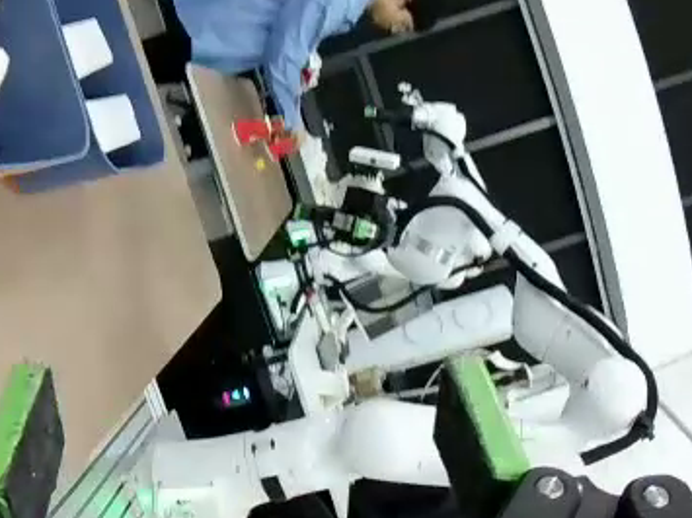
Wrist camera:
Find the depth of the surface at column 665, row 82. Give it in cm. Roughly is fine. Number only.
424
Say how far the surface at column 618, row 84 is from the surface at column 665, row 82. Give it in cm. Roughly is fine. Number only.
33
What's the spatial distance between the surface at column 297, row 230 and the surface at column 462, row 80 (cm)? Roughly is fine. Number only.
254
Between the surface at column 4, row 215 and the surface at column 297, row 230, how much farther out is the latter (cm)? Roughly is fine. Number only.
229
